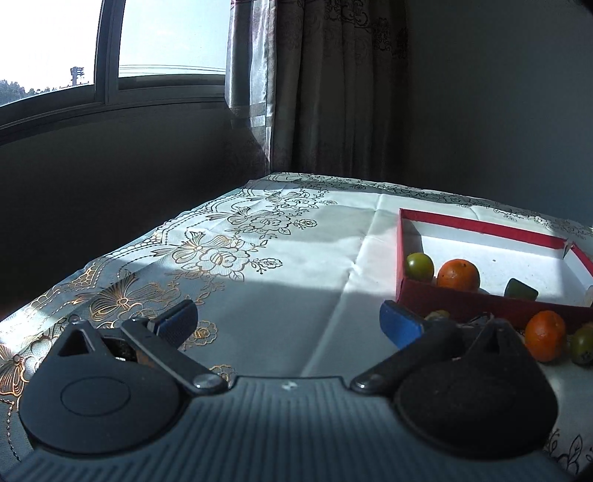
> What's the z-distance of the spot at pixel 152,29 from the camera?
0.58 meters
> Compared with the spot at pixel 393,123, is the spot at pixel 218,202 farther from the camera? Return a boolean.
False
> Would the spot at pixel 492,132 be more than 2 meters from the camera in this shot? Return a boolean.
False
> Which of these two is further from the camera: the spot at pixel 160,135, the spot at pixel 383,116?
The spot at pixel 383,116
> How far do you reckon the spot at pixel 383,116 is from the spot at pixel 393,123?
0.11 meters
